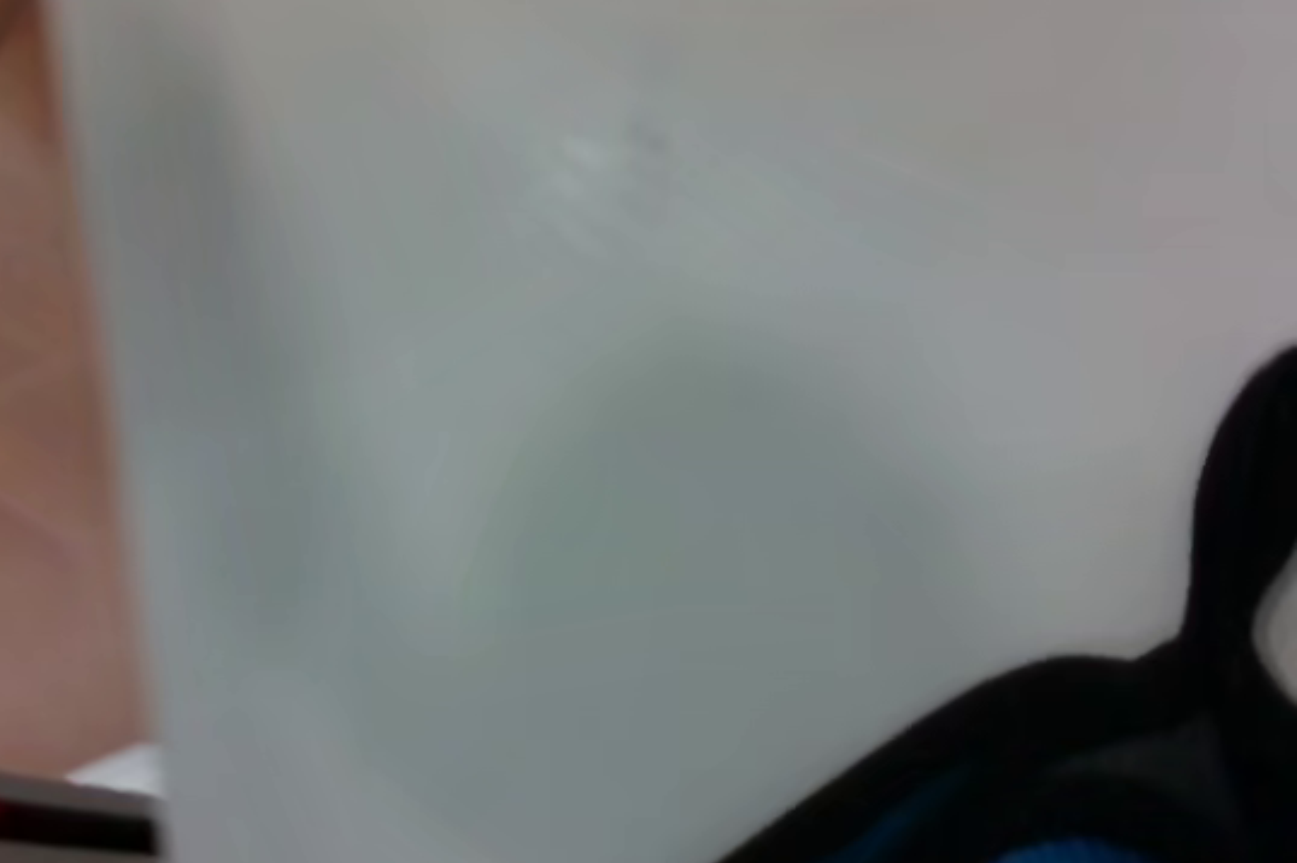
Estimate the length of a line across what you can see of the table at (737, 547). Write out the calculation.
Real span ≈ 18.9 cm
Edge pixels: (136, 547), (1184, 547)
Apparent span = 1184 − 136 = 1048 px
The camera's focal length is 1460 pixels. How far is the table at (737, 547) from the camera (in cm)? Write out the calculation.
Depth = focal length × real span / apparent span = 1460 × 18.9 / 1048 = 26.3 cm
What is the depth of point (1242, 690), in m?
0.201
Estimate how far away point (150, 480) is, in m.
0.292
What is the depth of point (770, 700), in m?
0.228
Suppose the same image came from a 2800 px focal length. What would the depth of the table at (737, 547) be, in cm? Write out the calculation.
Depth = focal length × real span / apparent span = 2800 × 18.9 / 1048 = 50.5 cm
